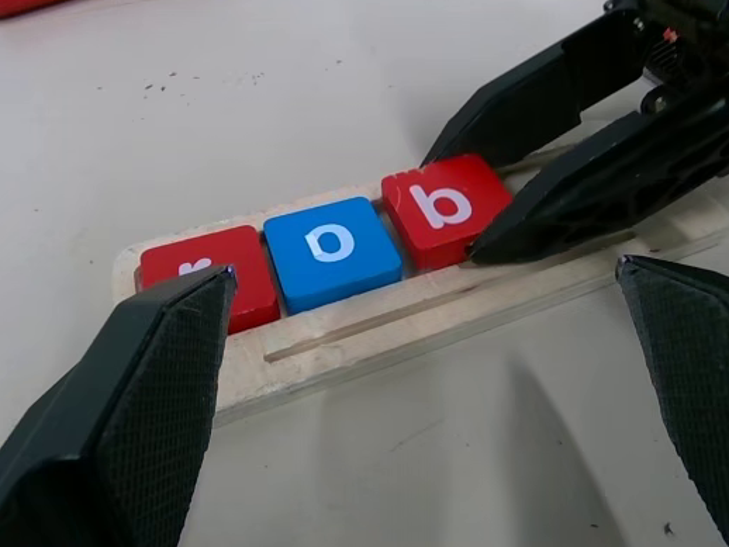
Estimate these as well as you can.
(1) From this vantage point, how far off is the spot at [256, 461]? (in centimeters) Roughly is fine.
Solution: 12 centimeters
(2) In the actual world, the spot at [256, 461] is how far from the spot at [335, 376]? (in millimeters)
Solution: 26 millimeters
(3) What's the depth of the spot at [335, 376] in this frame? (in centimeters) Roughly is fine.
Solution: 13 centimeters
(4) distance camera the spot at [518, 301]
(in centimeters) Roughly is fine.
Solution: 15 centimeters
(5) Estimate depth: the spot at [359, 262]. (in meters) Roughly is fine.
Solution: 0.15 meters
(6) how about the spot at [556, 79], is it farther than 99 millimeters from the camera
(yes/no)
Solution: yes
